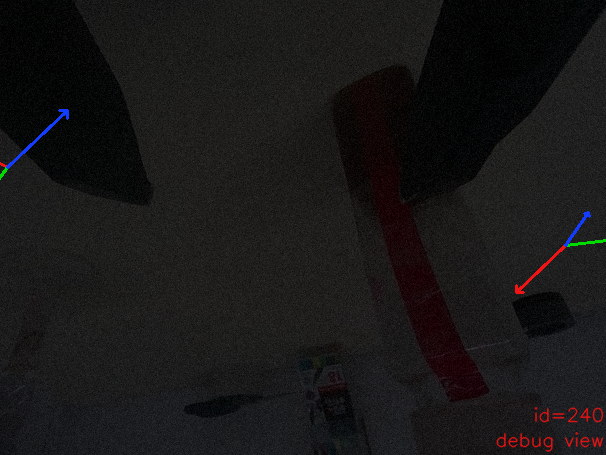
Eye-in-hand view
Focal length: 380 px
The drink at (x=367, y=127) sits 15.9 cm from the camera.
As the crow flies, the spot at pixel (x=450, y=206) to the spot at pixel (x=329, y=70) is 8.9 cm.
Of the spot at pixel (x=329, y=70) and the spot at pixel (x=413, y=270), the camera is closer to the spot at pixel (x=413, y=270).
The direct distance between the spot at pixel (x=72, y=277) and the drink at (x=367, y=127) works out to 27.8 cm.
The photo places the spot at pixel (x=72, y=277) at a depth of 30.5 cm.
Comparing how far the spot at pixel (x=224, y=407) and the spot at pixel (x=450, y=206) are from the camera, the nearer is the spot at pixel (x=450, y=206).
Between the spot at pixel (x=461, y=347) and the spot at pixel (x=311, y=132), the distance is 13.4 cm.
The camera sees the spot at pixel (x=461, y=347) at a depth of 10.8 cm.
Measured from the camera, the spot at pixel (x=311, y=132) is 20.2 cm away.
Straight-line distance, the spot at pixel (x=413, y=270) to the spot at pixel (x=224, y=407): 52.5 cm.
